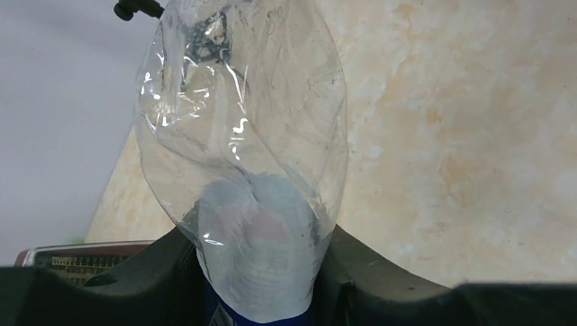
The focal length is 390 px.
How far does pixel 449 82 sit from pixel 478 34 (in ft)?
0.14

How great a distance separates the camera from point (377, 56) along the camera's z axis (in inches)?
14.41

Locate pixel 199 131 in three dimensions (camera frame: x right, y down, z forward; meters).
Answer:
(-0.019, -0.007, 0.080)

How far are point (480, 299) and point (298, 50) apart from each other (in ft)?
0.20

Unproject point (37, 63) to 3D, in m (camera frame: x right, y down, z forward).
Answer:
(-0.367, -0.146, 0.533)

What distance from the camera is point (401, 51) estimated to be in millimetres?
351

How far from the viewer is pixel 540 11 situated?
0.942ft

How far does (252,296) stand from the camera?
0.274ft

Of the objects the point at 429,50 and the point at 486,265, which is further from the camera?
the point at 429,50

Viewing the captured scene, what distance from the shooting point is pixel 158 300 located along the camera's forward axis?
0.199 ft

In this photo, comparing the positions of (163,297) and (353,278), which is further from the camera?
(353,278)

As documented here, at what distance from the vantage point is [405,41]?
352mm

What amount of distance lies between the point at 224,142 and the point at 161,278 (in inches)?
1.16

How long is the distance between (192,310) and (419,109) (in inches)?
11.05

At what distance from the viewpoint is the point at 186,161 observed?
8.2cm

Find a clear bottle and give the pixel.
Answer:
(243, 121)

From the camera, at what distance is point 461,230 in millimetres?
281

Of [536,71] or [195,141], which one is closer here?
[195,141]
